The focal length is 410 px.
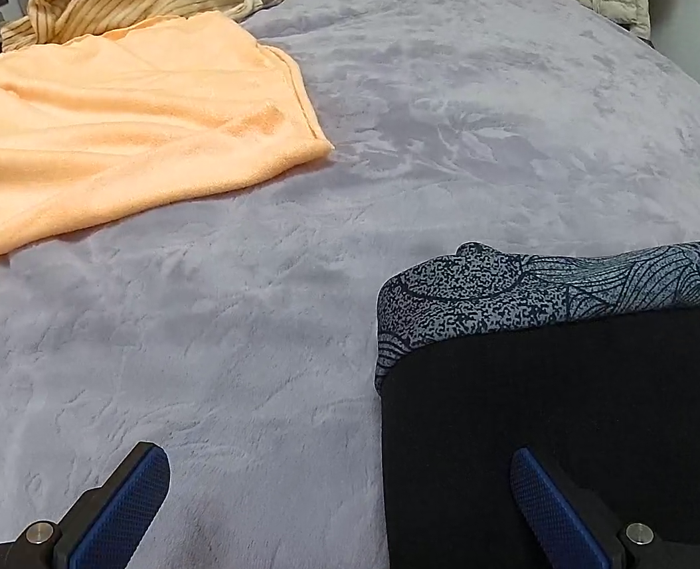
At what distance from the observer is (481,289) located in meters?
0.138

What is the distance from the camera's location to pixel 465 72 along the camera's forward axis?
36.9 centimetres

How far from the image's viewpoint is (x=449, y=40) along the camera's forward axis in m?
0.424

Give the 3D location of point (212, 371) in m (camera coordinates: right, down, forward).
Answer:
(-0.065, 0.040, 0.184)

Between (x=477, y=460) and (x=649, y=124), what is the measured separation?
1.433 feet

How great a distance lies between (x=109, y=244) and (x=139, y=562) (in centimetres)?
19.8

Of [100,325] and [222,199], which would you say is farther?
[222,199]

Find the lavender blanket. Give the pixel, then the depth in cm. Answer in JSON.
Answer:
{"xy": [401, 140], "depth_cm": 29.4}

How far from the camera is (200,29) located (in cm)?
46.9

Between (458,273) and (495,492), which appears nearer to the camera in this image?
(495,492)

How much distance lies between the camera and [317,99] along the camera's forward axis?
328 mm

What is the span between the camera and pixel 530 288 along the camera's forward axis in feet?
0.440

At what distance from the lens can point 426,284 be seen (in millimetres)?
147

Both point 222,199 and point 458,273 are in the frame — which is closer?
point 458,273

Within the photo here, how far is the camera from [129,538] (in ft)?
0.267

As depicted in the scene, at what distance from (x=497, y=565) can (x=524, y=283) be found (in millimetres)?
92

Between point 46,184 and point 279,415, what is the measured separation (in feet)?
0.919

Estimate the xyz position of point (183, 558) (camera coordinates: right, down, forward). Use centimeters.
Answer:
(-6.6, 10.7, 12.6)
